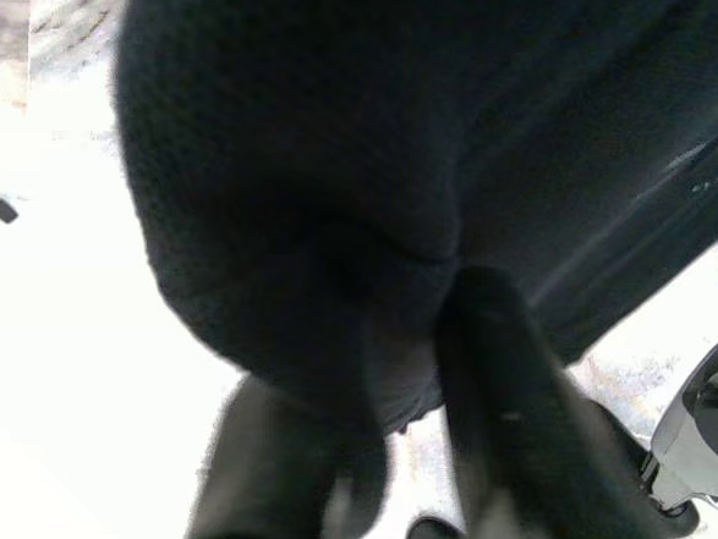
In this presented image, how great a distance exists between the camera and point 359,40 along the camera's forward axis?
6.1 cm

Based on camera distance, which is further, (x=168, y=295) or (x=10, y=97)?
(x=10, y=97)

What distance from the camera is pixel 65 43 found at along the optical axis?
0.88 meters

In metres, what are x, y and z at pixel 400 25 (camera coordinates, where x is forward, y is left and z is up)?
(0.063, -0.005, 0.031)

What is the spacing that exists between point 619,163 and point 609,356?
0.70m

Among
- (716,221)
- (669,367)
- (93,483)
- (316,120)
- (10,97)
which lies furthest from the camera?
(10,97)

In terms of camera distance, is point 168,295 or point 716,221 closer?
point 168,295

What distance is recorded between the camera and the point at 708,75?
87mm

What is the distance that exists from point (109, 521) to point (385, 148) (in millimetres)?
698

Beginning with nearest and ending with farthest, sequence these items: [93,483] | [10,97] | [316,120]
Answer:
[316,120] < [93,483] < [10,97]

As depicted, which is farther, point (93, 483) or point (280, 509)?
point (93, 483)

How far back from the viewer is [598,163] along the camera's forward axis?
0.10m

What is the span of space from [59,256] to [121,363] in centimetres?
20.6

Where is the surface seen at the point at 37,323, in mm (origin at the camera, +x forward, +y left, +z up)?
(691, 463, -77)

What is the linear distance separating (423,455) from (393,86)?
64.8 cm

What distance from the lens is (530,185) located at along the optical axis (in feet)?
0.30

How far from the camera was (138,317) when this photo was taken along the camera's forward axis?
0.69 meters

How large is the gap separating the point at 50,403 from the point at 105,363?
8.5 cm

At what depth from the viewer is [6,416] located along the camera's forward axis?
0.64 meters

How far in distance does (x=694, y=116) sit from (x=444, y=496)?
0.63 metres

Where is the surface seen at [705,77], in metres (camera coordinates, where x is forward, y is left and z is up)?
(0.087, -0.061, 0.034)

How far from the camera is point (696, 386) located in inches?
13.81

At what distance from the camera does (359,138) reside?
67 millimetres
